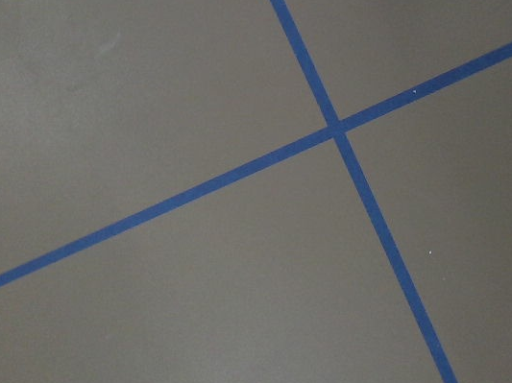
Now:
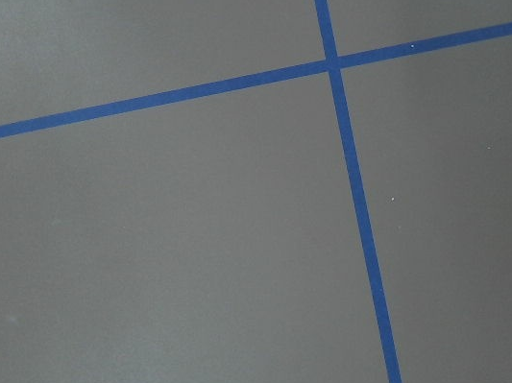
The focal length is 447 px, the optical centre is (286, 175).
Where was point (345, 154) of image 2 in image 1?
[369, 216]
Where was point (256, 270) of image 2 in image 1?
[307, 347]
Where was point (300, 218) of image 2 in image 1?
[338, 289]
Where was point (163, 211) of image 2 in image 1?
[205, 308]
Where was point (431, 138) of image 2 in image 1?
[455, 182]
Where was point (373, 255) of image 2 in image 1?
[421, 312]
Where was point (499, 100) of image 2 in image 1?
out of view
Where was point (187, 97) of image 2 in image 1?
[201, 194]
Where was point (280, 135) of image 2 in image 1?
[299, 212]
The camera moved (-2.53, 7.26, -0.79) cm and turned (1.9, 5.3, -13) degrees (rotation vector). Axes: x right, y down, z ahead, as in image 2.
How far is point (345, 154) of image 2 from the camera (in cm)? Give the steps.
Same point in image 1: (369, 216)
Lens distortion: small
Corrected for the turn = (369, 216) rotated by (-1.9, -5.3, 13) degrees = (315, 243)
Parallax in y = 243 - 154 = 89 px
Pixels from centre = 243 - 175 = 68 px
Depth = (focal length * move down - pixels from centre * move ahead) / parallax = (447 * 7.26 - 68 * (-0.79)) / 89 = (3245.22 - (-53.72)) / 89 = 3298.94 / 89 = 37.1 cm
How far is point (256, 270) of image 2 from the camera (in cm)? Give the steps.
Same point in image 1: (307, 347)
Lens distortion: small
Corrected for the turn = (307, 347) rotated by (-1.9, -5.3, 13) degrees = (224, 360)
Parallax in y = 360 - 270 = 90 px
Pixels from centre = 360 - 175 = 185 px
Depth = (focal length * move down - pixels from centre * move ahead) / parallax = (447 * 7.26 - 185 * (-0.79)) / 90 = (3245.22 - (-146.15)) / 90 = 3391.37 / 90 = 37.7 cm
